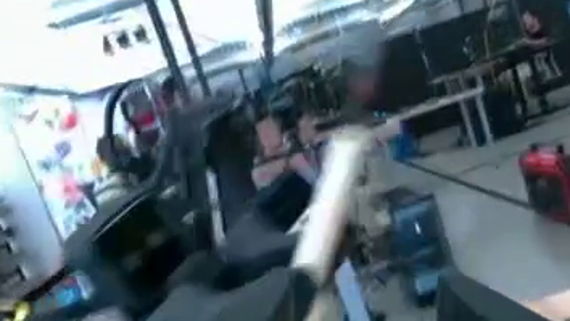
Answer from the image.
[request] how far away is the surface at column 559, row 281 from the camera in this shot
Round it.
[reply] Around 2.2 m
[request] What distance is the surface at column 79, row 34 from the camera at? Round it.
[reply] Around 4.4 m
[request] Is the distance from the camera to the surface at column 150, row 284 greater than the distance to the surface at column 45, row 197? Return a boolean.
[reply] False
